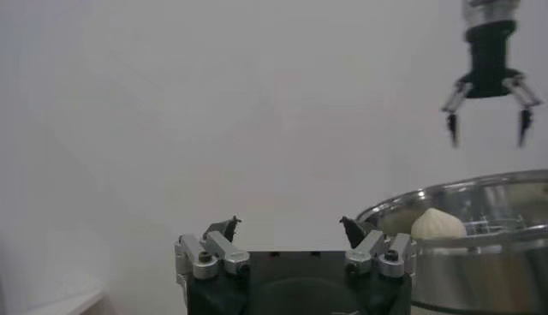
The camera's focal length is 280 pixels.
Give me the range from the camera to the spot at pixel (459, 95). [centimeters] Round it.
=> 48
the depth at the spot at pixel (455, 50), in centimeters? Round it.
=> 71
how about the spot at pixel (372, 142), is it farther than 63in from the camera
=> no
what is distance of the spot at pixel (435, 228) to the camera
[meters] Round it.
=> 0.43
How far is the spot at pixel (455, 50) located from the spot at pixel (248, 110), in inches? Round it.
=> 21
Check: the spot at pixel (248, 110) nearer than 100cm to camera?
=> yes
